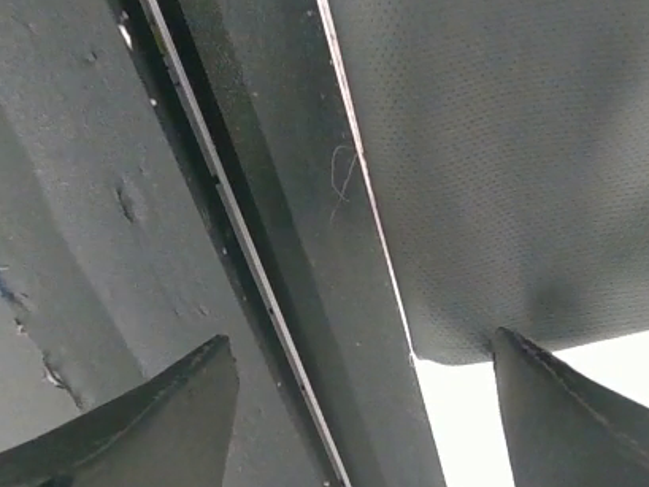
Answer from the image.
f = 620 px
> How far do you reckon pixel 500,273 is from the cloth located at 575,89?
A: 2cm
B: 5cm
C: 23cm
D: 11cm
B
> Does the cloth located at 575,89 lie beyond 7cm of the camera?
A: Yes
B: No
A
> Is pixel 616,311 nearer to the point the photo was taken from than pixel 568,378?
A: Yes
B: No
B
> Taking depth into account, what's the distance between pixel 583,103 and pixel 241,281?
A: 6cm
B: 16cm
C: 10cm
D: 3cm
C
> Please compare pixel 305,416 and pixel 614,181 and say which is nearer to the camera.
A: pixel 305,416
B: pixel 614,181
B
